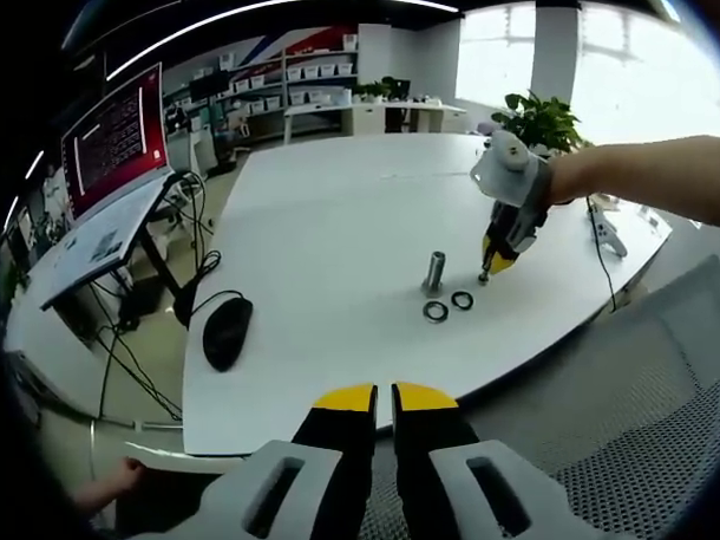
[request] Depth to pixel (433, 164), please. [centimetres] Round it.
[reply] ~76 cm.
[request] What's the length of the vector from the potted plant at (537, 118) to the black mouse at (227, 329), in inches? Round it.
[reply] ~47 in.
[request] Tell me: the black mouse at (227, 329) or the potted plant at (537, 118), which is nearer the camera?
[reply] The black mouse.
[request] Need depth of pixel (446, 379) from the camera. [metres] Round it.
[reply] ~0.26 m.
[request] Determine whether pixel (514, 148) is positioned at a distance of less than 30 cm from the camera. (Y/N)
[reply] Y.
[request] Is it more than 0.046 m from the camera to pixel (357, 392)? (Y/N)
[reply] Y.
